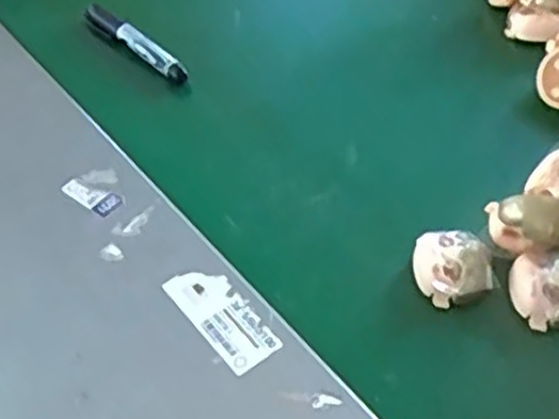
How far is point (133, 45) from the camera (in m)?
0.643
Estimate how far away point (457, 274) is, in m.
0.457
